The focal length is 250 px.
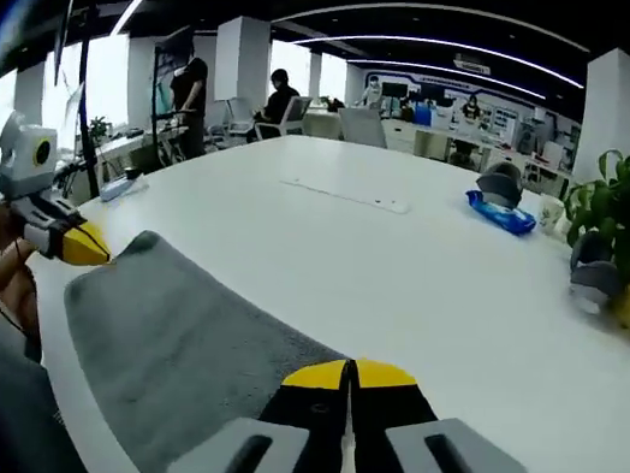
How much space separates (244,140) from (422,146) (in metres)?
2.17

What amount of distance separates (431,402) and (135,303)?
0.31 m

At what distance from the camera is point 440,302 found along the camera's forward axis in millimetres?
249

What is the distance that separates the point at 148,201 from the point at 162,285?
0.33 metres

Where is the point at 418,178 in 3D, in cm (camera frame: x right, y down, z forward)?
(28.3, -16.2, 64.6)

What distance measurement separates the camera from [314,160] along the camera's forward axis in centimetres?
75.0

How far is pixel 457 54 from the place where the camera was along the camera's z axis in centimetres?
419.6

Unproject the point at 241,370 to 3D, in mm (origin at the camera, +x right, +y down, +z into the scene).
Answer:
(-62, 106, 179)

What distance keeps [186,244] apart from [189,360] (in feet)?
0.65

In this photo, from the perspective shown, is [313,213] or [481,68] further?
[481,68]

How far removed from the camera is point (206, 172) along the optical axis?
0.65 m

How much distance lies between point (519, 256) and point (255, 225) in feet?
1.46

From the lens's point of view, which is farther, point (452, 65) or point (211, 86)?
point (452, 65)

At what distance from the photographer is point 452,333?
0.690 ft

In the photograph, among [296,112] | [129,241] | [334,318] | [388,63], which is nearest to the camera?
[334,318]

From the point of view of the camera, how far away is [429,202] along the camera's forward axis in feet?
1.65

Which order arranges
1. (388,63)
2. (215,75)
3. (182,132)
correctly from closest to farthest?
(182,132)
(215,75)
(388,63)

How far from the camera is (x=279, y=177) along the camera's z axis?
0.60 metres

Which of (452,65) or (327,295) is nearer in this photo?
(327,295)

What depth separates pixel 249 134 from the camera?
109.20 inches

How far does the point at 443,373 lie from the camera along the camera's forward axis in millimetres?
174

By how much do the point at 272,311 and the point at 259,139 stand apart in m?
2.69

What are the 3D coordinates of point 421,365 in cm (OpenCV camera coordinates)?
(8.9, 11.1, 18.4)
